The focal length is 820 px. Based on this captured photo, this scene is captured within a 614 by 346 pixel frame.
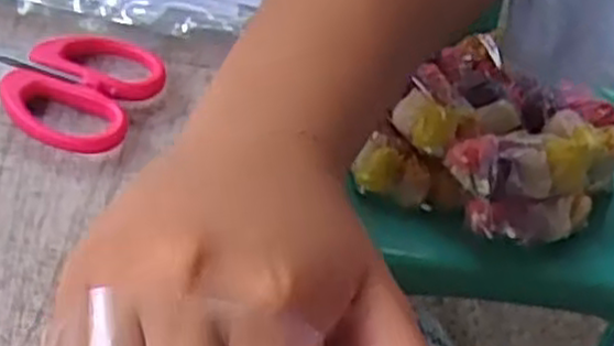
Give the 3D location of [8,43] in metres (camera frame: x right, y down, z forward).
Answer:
(-0.118, -0.051, 0.315)

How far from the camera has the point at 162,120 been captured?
307mm

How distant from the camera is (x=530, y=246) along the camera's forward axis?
75.6 centimetres

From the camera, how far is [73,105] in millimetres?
299

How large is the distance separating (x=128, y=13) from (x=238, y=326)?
18.6 cm

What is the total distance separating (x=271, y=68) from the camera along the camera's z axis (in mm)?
262

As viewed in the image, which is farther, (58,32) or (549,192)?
(549,192)

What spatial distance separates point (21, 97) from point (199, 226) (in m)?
0.123

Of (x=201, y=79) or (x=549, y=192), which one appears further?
(x=549, y=192)

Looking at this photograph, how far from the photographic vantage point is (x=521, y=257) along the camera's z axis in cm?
75.6

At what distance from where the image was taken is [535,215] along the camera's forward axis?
0.744 meters

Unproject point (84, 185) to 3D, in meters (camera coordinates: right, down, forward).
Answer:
(-0.077, 0.004, 0.277)

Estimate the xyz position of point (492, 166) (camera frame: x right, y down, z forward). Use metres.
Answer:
(0.155, -0.005, 0.727)

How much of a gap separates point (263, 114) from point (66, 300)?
0.081 m

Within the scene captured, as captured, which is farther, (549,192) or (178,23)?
(549,192)

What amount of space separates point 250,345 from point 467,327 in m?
1.074

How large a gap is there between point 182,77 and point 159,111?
0.025 meters

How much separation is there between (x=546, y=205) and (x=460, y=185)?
0.074 meters

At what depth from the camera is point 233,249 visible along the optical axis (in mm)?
199

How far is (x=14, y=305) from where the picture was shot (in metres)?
0.238

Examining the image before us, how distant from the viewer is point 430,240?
29.30 inches
